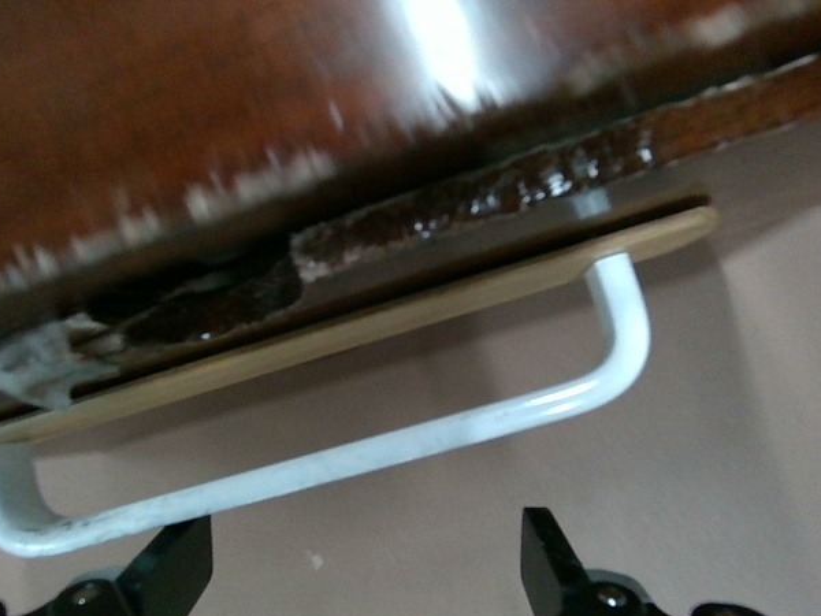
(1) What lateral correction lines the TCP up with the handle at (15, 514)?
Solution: 0.082 meters left
